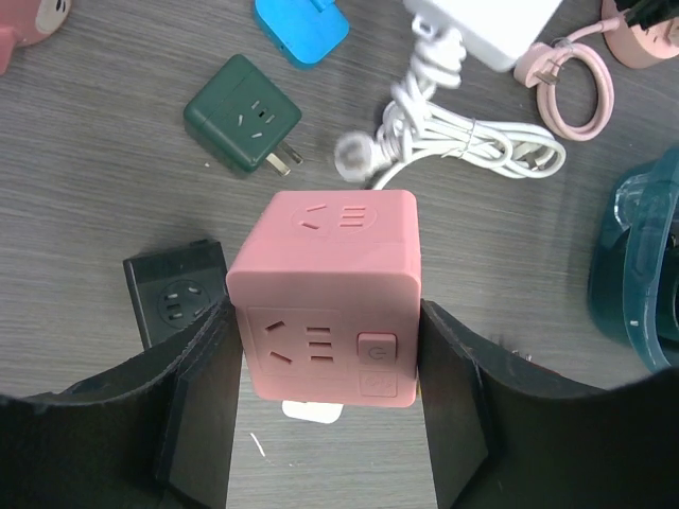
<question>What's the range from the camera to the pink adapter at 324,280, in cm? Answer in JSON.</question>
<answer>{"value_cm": 12.1}</answer>
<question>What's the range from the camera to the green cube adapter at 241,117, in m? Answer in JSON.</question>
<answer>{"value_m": 0.265}</answer>
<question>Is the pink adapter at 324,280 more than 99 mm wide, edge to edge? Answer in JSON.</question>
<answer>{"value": false}</answer>
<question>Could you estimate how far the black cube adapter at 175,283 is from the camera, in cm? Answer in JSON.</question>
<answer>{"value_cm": 25.6}</answer>
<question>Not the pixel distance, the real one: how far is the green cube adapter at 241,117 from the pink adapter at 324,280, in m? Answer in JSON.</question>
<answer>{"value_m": 0.183}</answer>
